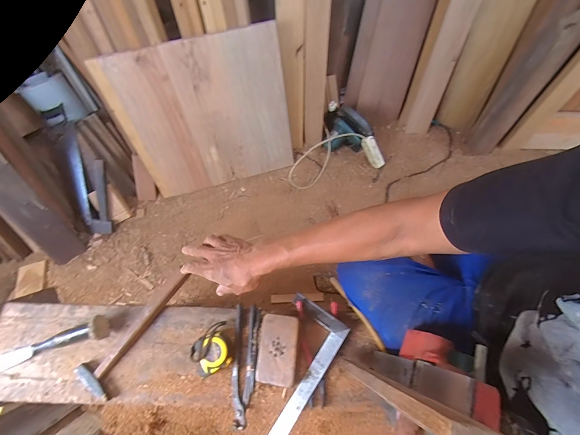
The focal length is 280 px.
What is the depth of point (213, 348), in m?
0.538
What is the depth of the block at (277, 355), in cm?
54.4
